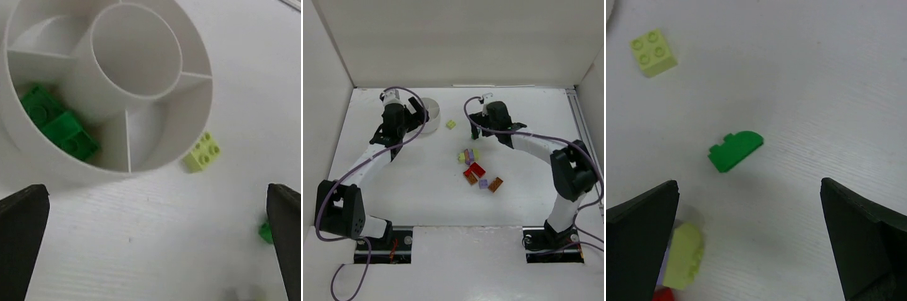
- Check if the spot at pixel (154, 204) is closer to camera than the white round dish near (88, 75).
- No.
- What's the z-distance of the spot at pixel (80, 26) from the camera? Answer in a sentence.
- The z-distance from the camera to the spot at pixel (80, 26) is 13 in.
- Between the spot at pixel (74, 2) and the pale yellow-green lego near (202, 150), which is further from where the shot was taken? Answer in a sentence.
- Comparing the pale yellow-green lego near (202, 150) with the spot at pixel (74, 2), the object at greater depth is the pale yellow-green lego near (202, 150).
